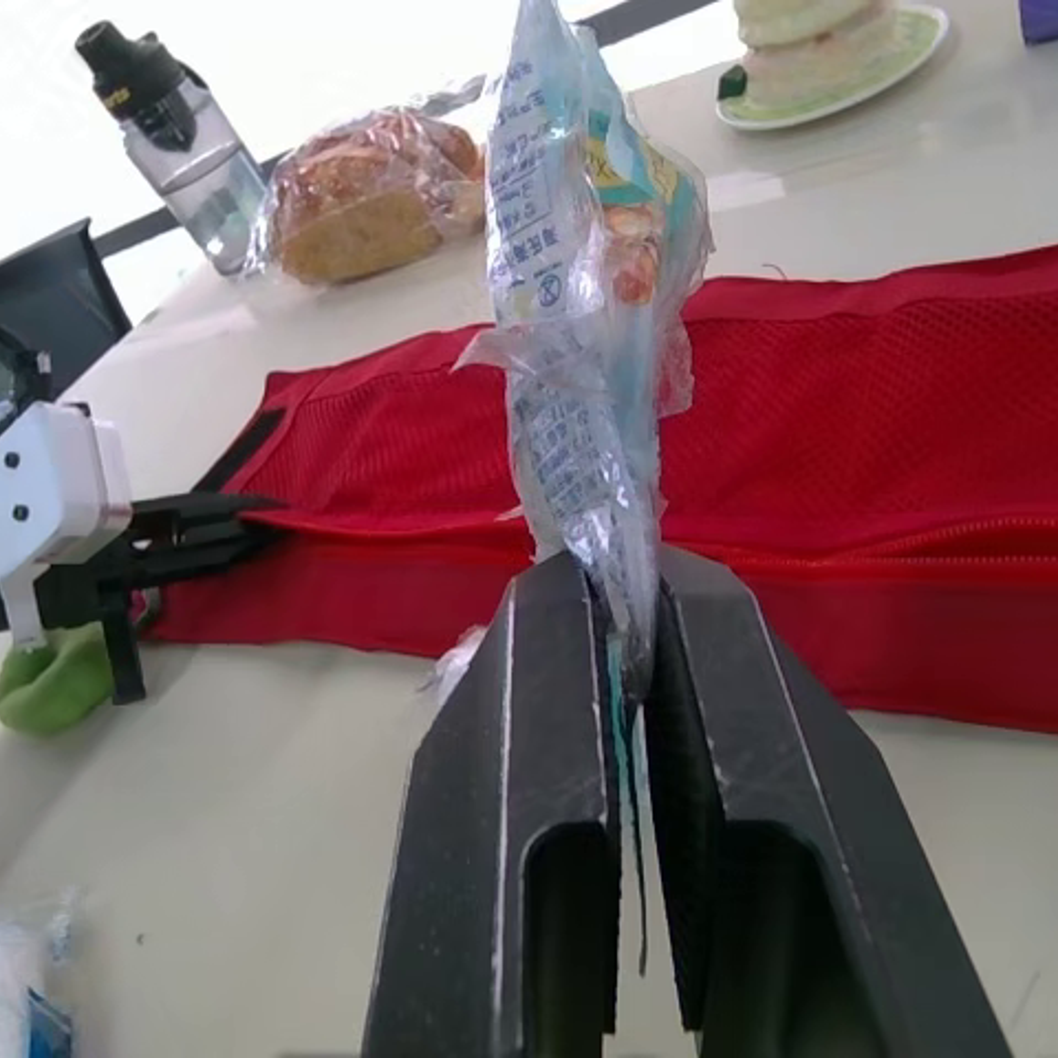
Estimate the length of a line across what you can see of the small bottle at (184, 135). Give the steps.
Actual span ≈ 8.1 cm
Endpoints: (138, 166), (221, 112)
Apparent span = √((221 − 138)² + (166 − 112)²) = 99 px
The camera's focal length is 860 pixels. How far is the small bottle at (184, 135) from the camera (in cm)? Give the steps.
Distance from the camera = focal length × actual span / apparent span = 860 × 8.1 / 99 = 70.4 cm
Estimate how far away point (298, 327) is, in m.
0.582
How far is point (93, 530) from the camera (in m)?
0.299
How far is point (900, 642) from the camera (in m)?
0.201
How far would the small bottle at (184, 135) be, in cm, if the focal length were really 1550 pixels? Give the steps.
Distance from the camera = focal length × actual span / apparent span = 1550 × 8.1 / 99 = 126.8 cm
